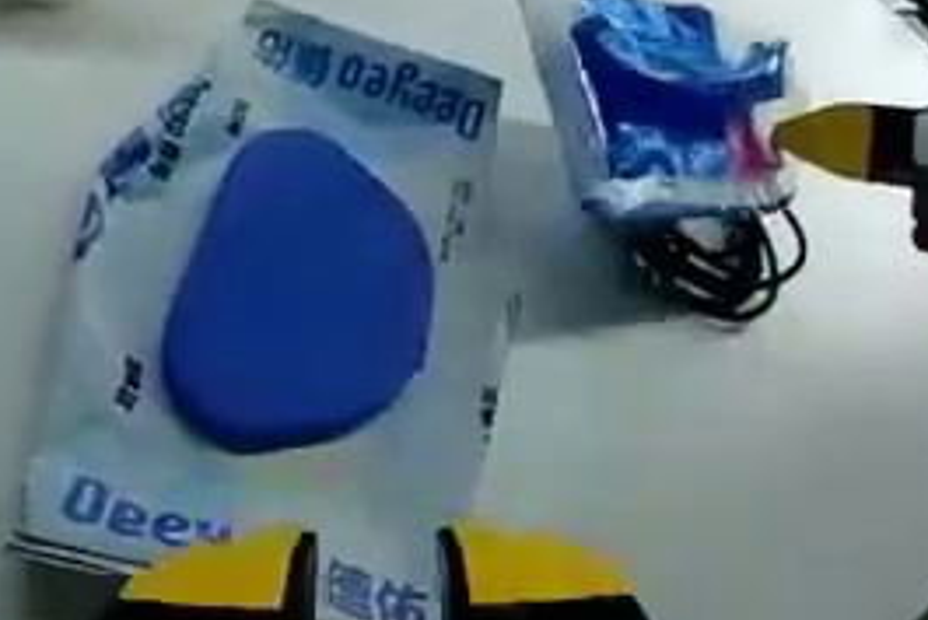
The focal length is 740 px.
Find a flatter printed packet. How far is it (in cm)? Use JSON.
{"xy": [127, 488], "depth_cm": 15.3}
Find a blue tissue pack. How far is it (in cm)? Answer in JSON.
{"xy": [663, 103], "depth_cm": 25.6}
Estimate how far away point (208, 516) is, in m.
0.16
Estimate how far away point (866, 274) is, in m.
0.38
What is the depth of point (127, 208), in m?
0.21
